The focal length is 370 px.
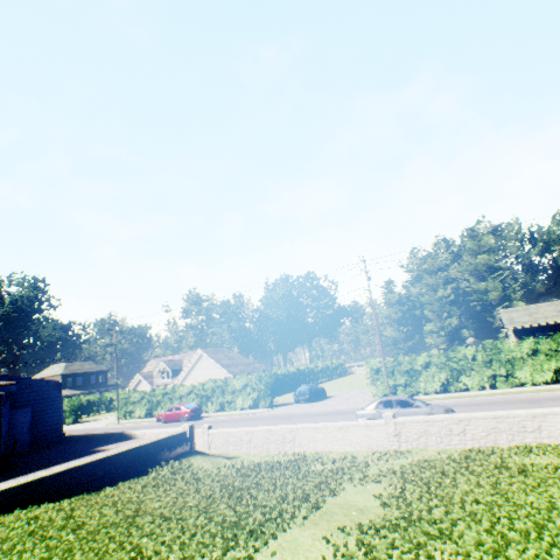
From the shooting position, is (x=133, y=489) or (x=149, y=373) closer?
(x=133, y=489)

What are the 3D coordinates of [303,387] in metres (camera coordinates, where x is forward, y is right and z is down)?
(37.66, 2.44, 10.99)

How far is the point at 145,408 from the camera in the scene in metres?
44.2

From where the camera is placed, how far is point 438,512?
7120 mm

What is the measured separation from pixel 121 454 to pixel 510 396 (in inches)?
918

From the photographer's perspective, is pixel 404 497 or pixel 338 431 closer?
pixel 404 497

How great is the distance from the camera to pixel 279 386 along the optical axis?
5351 centimetres

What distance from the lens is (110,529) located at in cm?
800

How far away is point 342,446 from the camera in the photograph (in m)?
16.6

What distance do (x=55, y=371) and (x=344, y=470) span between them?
3111 inches

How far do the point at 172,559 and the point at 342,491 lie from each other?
5092 mm

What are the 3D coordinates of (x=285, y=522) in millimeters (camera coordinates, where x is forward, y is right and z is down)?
(7459, 111, 4841)

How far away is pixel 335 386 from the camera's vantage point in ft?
168

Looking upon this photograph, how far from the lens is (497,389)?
28.3m

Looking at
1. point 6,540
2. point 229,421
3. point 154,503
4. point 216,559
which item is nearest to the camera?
point 216,559

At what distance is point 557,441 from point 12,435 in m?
25.2

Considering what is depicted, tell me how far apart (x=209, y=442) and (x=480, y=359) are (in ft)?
67.3

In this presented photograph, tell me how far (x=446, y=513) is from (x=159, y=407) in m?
41.6

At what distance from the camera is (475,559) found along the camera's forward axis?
199 inches

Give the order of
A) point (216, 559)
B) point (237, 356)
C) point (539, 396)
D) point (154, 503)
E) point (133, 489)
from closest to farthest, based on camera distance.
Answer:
point (216, 559)
point (154, 503)
point (133, 489)
point (539, 396)
point (237, 356)

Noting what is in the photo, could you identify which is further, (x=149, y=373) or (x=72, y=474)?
(x=149, y=373)

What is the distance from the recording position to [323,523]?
7228 millimetres

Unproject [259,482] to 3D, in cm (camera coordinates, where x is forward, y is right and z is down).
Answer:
(1157, -62, 628)
